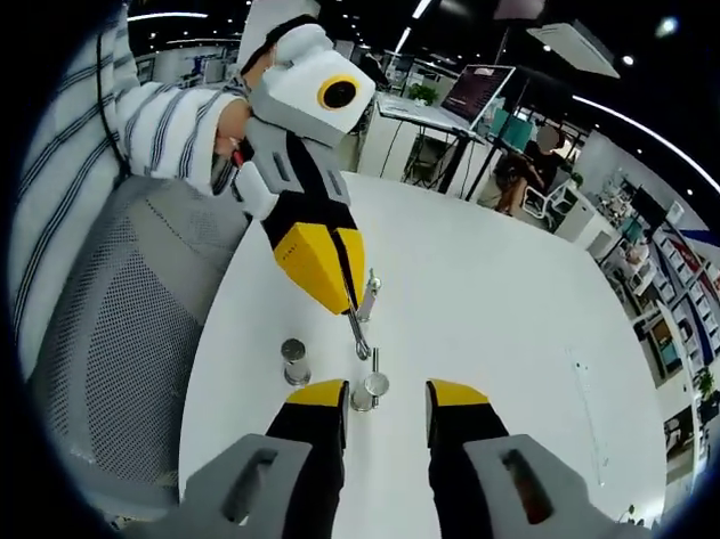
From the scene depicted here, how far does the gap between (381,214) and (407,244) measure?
0.087 m

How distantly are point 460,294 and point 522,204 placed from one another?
201.3cm

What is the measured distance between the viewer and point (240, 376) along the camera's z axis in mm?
203

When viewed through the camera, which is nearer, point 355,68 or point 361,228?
point 355,68

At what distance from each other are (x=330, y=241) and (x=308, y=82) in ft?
0.328

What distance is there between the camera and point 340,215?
0.147m

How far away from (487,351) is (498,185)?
232.5 cm

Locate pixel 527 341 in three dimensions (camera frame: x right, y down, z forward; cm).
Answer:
(26.3, 11.3, 30.3)

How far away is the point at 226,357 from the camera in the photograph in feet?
0.698

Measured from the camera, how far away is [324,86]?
0.116 m

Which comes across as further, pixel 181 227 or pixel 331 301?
pixel 181 227

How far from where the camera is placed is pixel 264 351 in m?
0.229

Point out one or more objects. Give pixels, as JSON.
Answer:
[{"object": "held cotter pin", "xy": [357, 335]}, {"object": "grey mesh chair", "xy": [121, 339]}]

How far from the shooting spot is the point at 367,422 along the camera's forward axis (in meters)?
0.199

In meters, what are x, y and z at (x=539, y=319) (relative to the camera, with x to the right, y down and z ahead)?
(0.321, 0.089, 0.342)

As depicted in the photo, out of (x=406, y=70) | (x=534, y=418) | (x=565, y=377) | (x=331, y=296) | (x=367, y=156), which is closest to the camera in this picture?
(x=331, y=296)

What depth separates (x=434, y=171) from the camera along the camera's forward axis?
213.4 centimetres

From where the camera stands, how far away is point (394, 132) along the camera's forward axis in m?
1.750
